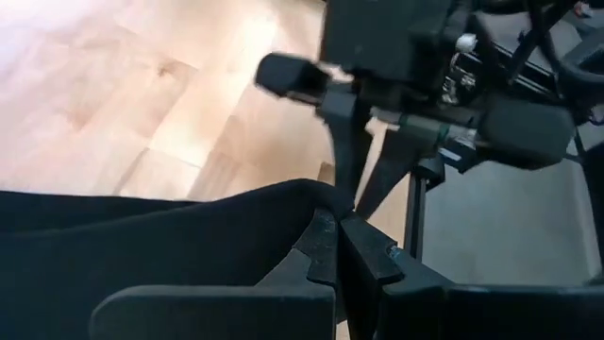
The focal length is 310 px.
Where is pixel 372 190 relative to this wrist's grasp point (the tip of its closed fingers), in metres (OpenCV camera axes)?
(0.034, -0.008, 0.088)

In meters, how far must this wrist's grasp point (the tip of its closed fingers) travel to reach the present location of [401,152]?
0.097

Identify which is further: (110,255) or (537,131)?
(110,255)

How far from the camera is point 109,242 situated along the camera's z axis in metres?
0.202

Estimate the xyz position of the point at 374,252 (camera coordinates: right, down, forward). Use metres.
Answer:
(0.016, 0.018, 0.071)

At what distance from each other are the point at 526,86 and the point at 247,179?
426mm

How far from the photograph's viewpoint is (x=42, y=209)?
203 millimetres

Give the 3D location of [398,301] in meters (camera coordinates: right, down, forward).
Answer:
(0.015, 0.021, 0.050)

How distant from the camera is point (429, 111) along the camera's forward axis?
0.595 feet

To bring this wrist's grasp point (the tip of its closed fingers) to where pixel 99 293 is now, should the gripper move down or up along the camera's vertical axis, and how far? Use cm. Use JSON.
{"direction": "down", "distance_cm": 5.6}

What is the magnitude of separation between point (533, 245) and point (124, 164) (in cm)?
176.5

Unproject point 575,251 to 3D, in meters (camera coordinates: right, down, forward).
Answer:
(1.355, 0.393, 1.513)

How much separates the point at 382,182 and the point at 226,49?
0.232m

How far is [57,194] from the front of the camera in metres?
0.210

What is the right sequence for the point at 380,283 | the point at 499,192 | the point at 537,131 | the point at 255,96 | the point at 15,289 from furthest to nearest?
1. the point at 499,192
2. the point at 255,96
3. the point at 15,289
4. the point at 537,131
5. the point at 380,283

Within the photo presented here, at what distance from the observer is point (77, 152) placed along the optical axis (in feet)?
0.750

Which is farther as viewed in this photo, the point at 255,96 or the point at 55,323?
the point at 255,96

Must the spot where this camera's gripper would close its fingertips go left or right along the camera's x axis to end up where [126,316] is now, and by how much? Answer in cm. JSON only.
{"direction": "left", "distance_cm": 3.1}

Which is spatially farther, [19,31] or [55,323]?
[19,31]

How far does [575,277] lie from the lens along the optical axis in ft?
4.726

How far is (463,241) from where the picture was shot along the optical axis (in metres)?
1.326

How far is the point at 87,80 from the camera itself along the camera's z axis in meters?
0.259

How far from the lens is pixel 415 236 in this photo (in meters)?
0.287

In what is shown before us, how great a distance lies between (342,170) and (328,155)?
96mm

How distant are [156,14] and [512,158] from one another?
34.8 centimetres

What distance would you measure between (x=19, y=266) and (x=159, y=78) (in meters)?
0.179

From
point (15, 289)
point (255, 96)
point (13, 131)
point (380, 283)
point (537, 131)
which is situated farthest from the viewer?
point (255, 96)
